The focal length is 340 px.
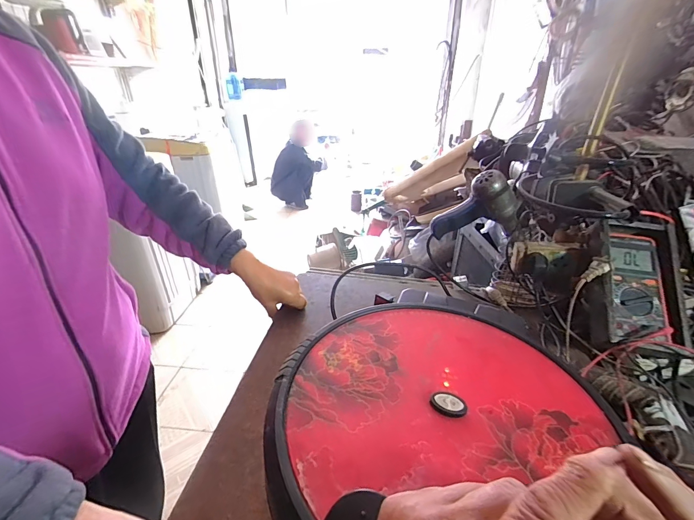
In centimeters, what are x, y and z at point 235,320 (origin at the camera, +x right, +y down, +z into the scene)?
(-60.3, 32.4, 183.6)

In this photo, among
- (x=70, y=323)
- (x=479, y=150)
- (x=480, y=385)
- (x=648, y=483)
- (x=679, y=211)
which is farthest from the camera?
(x=479, y=150)

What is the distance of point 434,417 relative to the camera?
1.051 ft

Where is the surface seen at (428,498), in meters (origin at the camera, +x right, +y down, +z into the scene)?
(0.045, 0.132, 0.189)

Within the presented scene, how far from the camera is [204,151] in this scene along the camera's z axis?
7.415ft

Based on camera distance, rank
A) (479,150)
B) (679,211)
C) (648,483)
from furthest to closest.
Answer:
(479,150), (679,211), (648,483)

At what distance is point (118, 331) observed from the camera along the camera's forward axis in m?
0.478

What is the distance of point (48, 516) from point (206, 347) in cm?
155.6

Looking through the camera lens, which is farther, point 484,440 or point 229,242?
point 229,242

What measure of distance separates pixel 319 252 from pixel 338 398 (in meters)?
1.407

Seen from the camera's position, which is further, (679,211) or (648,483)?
(679,211)

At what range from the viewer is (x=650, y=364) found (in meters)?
0.515

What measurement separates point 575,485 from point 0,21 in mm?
720

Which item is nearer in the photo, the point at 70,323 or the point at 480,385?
the point at 480,385

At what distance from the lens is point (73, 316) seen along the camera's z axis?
415 millimetres

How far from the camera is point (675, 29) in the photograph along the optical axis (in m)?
1.261

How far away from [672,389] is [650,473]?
44.5 centimetres

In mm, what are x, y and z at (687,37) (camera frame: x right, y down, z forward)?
(1269, -831, 1271)

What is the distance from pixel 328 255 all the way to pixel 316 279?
1.014 meters

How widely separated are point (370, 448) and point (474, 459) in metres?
0.088

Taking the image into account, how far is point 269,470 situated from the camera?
0.915 feet

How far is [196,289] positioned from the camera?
2061mm

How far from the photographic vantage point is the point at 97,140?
50.6 cm
